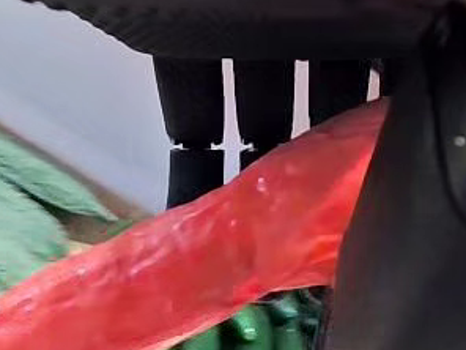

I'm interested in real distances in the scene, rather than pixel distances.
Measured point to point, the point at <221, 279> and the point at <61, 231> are 46 cm apart.
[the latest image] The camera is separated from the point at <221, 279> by 10 cm.
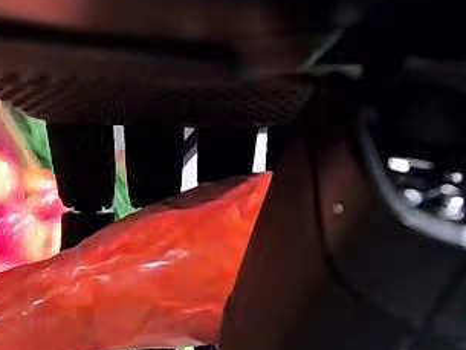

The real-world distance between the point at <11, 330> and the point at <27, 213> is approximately 34 cm.
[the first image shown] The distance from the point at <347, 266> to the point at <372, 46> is 4 cm.
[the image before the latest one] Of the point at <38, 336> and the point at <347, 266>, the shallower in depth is the point at <347, 266>.
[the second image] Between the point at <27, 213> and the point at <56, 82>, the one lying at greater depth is the point at <27, 213>.
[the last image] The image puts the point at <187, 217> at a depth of 10 cm.
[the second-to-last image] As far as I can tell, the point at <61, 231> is 53 cm from the camera.
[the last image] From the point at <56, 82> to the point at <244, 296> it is 5 cm.
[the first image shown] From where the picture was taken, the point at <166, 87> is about 14 cm away.
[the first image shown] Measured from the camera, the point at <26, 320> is 11 cm away.
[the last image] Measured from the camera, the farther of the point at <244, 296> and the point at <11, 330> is the point at <11, 330>.
